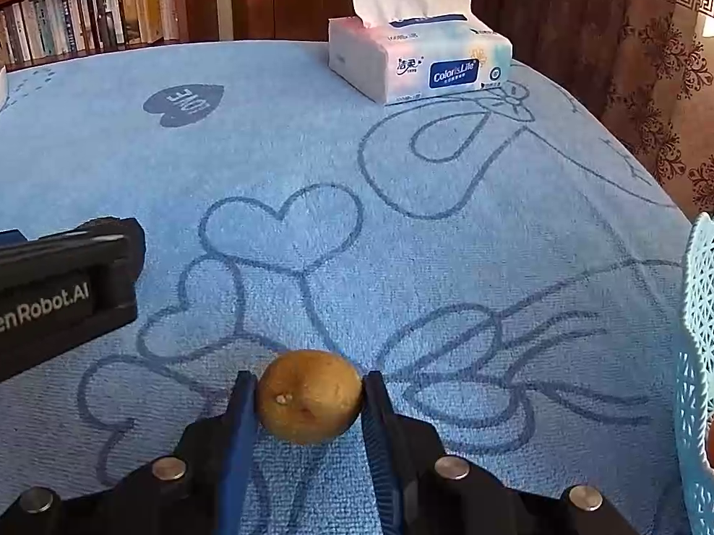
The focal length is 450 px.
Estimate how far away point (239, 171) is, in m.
0.234
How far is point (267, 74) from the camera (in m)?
0.339
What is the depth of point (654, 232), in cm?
20.0
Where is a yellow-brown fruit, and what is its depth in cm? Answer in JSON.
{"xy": [309, 396], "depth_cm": 10.8}
